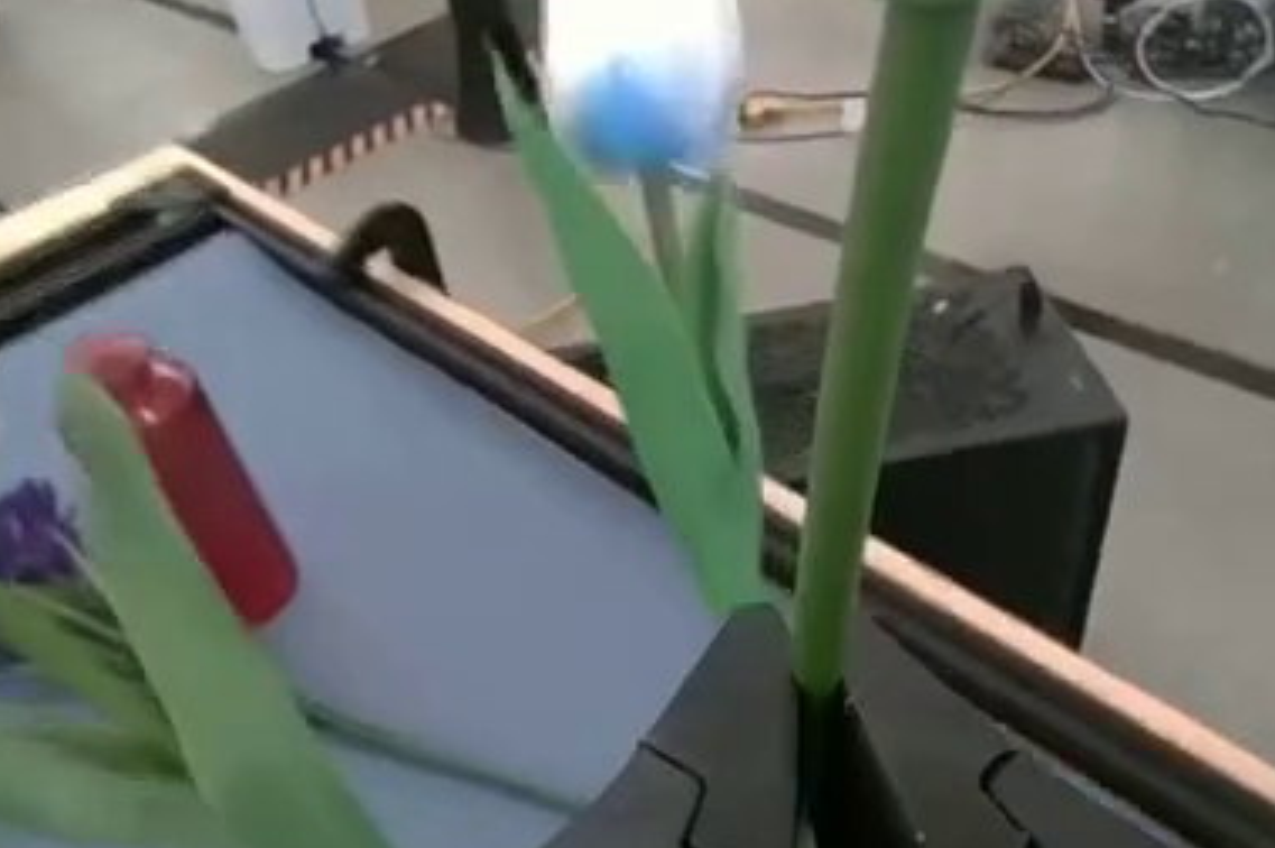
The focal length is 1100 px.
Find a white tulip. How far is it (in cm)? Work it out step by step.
Position in the image: (640, 25)
Edges: (543, 20), (738, 20)
Size in pixels = 738 − 543 = 195 px
Actual size ≈ 3.2 cm
Depth = focal length × actual size / size in pixels = 1100 × 3.2 / 195 = 18.1 cm
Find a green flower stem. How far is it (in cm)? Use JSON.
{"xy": [926, 35], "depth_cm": 6.2}
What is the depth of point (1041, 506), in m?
0.97
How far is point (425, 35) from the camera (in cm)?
349.7
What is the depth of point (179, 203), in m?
0.73
